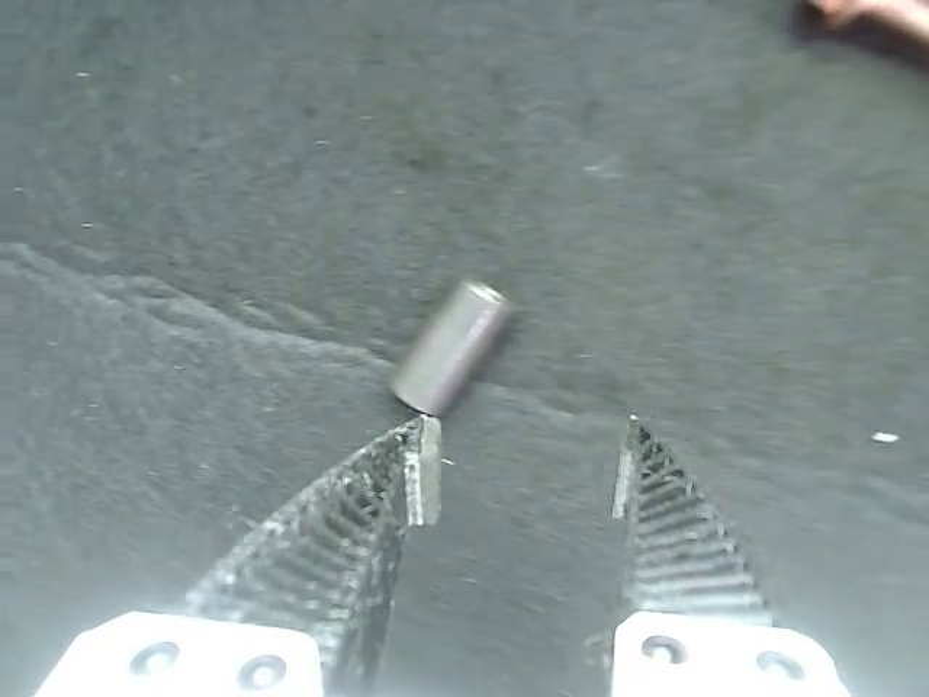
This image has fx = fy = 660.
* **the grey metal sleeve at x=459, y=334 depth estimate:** 195 mm
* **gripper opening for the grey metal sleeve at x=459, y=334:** 19 mm
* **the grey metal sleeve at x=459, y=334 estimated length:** 42 mm
